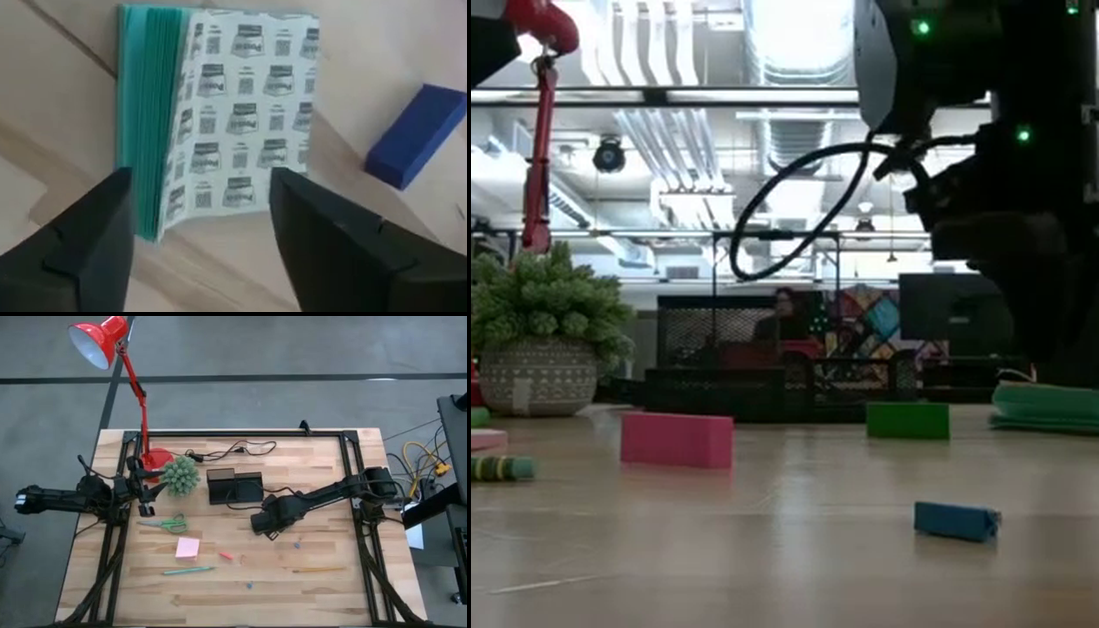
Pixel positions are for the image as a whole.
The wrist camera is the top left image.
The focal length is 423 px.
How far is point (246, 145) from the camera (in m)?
0.16
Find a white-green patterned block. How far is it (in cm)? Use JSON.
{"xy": [227, 115], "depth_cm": 15.5}
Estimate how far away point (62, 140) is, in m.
0.15
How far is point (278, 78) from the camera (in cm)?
16.0
